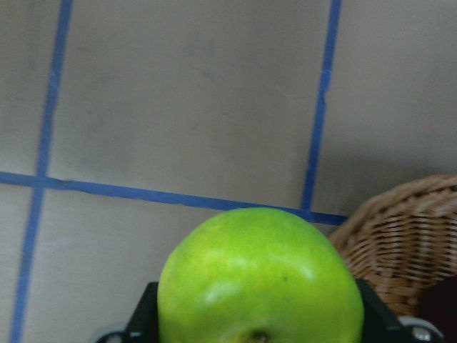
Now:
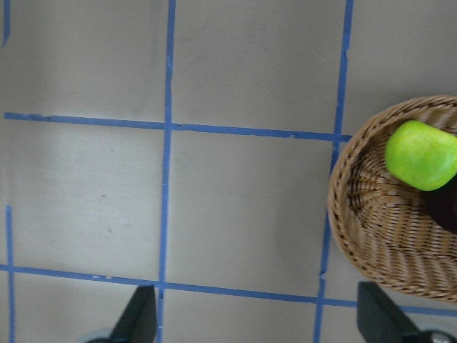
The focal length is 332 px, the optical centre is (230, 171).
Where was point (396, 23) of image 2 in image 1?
[392, 62]
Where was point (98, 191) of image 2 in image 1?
out of view
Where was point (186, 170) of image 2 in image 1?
[64, 255]
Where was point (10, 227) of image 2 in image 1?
out of view
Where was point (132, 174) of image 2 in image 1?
out of view
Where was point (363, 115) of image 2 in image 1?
[345, 187]
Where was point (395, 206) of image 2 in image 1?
hidden
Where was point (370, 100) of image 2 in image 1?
[356, 166]
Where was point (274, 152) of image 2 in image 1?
hidden
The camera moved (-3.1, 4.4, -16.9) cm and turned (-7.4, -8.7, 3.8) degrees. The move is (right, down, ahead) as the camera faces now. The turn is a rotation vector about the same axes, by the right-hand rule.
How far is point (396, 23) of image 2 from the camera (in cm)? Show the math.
Same point in image 1: (392, 62)
Lens distortion: small
With the camera's turn undone = (392, 62) rotated by (7.4, 8.7, -3.8) degrees = (462, -16)
Disparity in x = 462 − 396 = 66 px
Pixels from centre = 462 − 230 = 232 px
Depth = (focal length × move right − pixels from centre × move ahead) / disparity = (332 × (-3.1) − 232 × (-16.9)) / 66 = (-1029.2 − (-3920.8)) / 66 = 2891.6 / 66 = 43.8 cm
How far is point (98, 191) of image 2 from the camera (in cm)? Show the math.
Same point in image 1: out of view, so can't triangulate
Depth ≈ 50.1 cm
